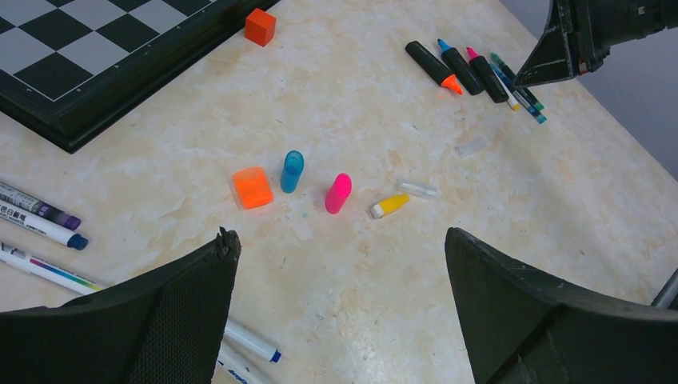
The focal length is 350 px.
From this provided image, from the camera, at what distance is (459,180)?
1.261 ft

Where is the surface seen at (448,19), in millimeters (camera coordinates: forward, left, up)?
(547, -166, 275)

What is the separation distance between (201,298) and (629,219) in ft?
1.744

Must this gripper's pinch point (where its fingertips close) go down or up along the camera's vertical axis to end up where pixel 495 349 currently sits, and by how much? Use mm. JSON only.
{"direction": "down", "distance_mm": 26}

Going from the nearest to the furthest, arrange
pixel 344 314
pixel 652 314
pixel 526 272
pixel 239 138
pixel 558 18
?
pixel 652 314 < pixel 526 272 < pixel 344 314 < pixel 239 138 < pixel 558 18

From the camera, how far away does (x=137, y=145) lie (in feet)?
0.953

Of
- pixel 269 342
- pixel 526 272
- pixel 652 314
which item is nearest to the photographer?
pixel 652 314

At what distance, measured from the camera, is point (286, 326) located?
25.9cm

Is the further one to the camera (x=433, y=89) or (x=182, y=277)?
(x=433, y=89)

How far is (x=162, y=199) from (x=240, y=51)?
193 mm

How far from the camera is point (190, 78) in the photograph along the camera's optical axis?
340 mm

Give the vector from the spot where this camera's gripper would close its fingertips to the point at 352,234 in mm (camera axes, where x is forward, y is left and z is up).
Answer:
(163, -7, -18)

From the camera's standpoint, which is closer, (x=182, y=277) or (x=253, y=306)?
(x=182, y=277)

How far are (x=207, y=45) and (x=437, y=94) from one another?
280 mm

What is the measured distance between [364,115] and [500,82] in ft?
0.769

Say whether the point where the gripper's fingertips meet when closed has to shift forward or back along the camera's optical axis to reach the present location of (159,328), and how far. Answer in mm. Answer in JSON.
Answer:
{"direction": "back", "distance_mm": 65}

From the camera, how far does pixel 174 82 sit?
332 mm

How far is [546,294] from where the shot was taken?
0.260 ft

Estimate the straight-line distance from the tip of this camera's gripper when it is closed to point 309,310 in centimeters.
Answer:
14.3

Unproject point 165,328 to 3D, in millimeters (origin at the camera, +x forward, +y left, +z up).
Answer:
(87, 45, -34)

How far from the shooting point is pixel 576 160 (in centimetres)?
46.9

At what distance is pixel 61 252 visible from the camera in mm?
236

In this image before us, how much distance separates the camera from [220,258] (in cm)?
12.4

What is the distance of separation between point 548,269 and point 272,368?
295 mm

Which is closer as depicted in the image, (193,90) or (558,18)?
(193,90)

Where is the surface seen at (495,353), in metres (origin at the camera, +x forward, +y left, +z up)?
(0.099, -0.043, -0.046)

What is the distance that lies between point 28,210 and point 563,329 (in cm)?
31.2
